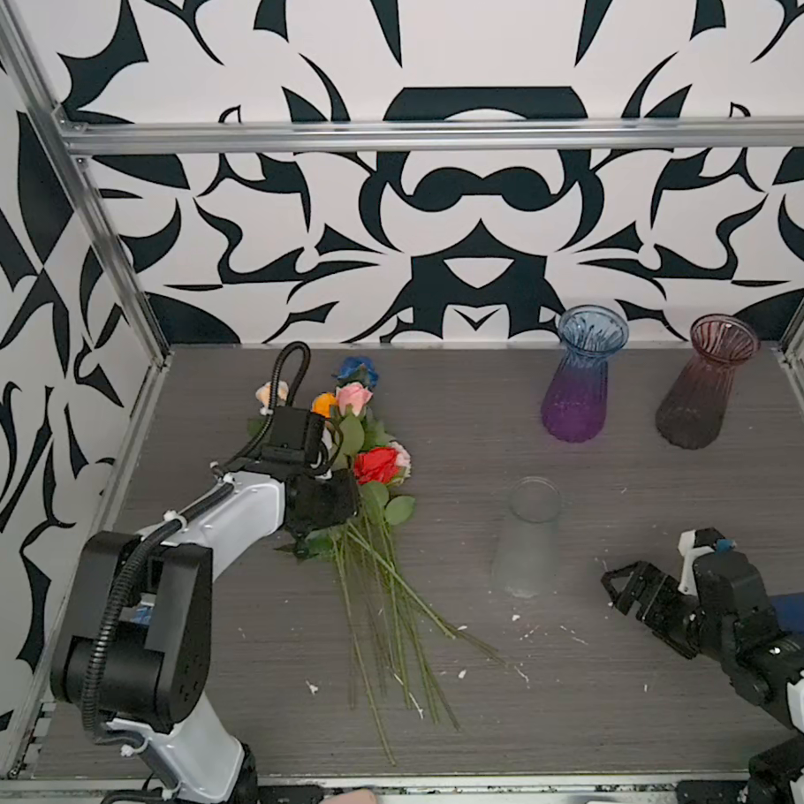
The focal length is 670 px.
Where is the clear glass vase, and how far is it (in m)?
(524, 562), 0.940 m
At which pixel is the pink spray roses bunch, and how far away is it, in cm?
(405, 648), 88.3 cm
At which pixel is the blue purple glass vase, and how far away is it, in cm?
(578, 390), 110.6 cm
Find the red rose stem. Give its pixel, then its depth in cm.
(377, 466), 97.0 cm
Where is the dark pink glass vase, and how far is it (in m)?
(693, 413), 1.057 m
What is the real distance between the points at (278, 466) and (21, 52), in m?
0.657
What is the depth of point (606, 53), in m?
0.894
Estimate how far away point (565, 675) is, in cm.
86.8
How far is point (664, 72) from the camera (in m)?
0.912
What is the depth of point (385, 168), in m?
1.013
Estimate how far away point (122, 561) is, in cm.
51.8
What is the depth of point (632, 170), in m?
1.030
